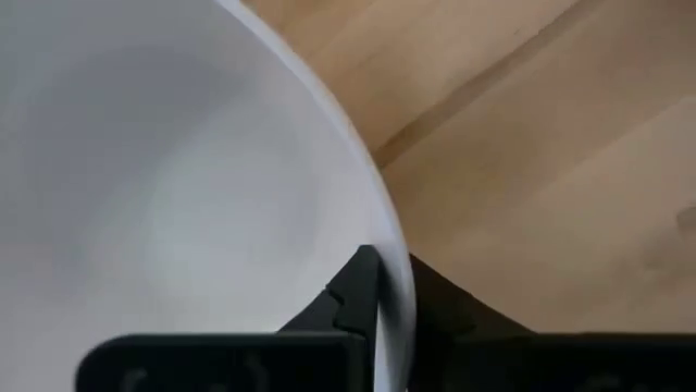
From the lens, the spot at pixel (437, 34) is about 4.7 in away.
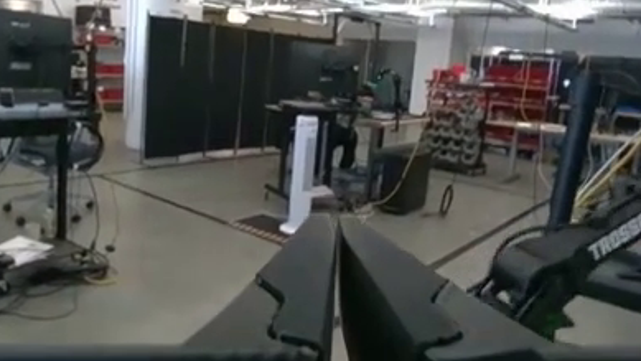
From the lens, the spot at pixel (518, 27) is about 206.7 in away.
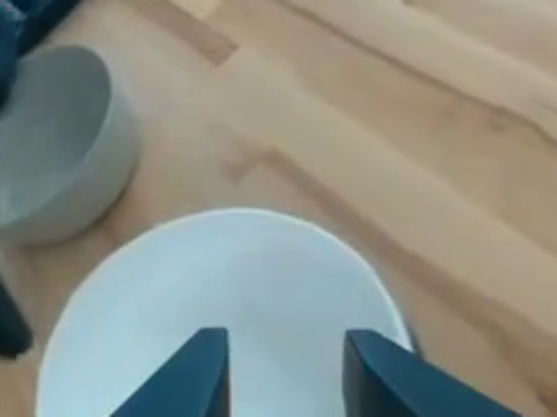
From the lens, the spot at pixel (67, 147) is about 23.2 in away.
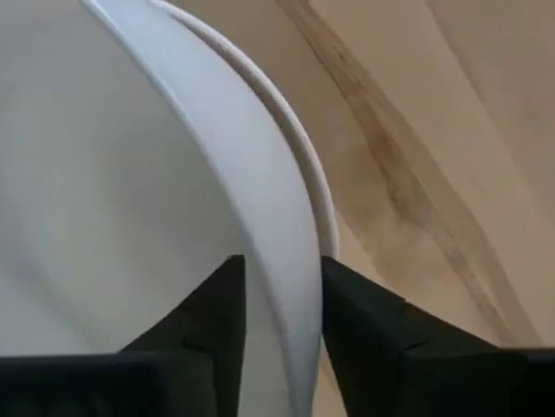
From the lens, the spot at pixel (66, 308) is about 6.0 in away.
